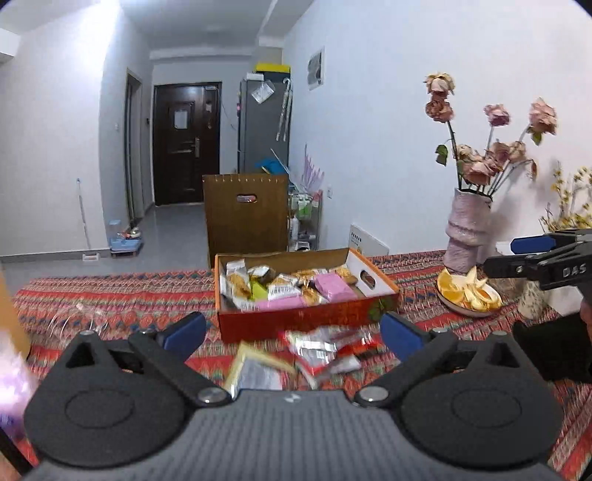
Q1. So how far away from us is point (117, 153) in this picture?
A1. It's about 8.3 feet away.

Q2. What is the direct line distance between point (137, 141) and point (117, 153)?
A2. About 3.0 feet, straight-line.

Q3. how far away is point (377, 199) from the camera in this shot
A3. 4.5 feet, roughly.

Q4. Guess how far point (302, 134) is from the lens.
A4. About 8.2 feet from the camera.

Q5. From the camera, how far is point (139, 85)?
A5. Roughly 9.7 feet from the viewpoint.

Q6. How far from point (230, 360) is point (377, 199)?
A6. My estimate is 3.9 feet.

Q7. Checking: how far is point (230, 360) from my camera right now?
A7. Maybe 1.3 feet.

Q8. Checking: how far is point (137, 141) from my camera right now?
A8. The camera is 10.8 feet from point (137, 141).

